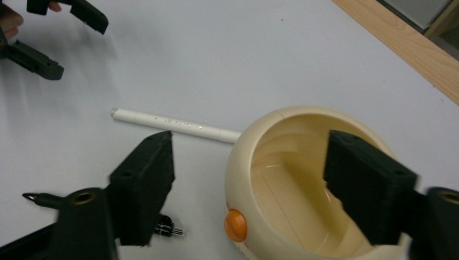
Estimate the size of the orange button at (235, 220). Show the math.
Real span ≈ 1.7 cm
Opposite edges: (235, 209), (235, 241)
Span in the image = 241 − 209 = 32 px
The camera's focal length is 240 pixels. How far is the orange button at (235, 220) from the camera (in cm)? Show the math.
Depth = focal length × real span ÷ span in the image = 240 × 1.7 ÷ 32 = 12.8 cm
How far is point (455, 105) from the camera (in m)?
0.267
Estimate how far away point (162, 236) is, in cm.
19.8
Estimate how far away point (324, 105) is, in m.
0.266
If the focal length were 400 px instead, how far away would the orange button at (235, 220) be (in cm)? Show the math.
Depth = focal length × real span ÷ span in the image = 400 × 1.7 ÷ 32 = 21.2 cm
